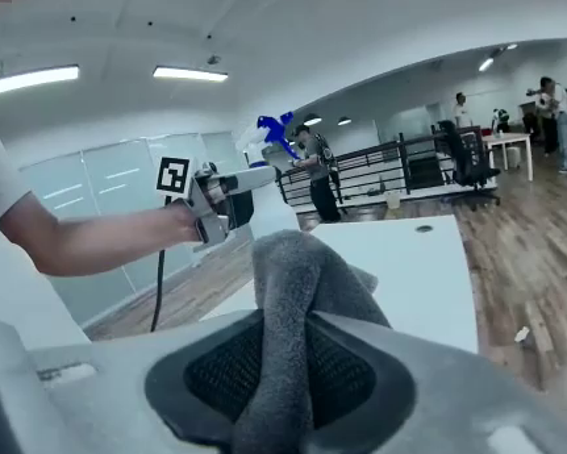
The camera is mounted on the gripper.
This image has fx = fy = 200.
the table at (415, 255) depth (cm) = 50
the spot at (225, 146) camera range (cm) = 397
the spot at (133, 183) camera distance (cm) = 256
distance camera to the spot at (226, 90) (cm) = 386
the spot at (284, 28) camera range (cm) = 247
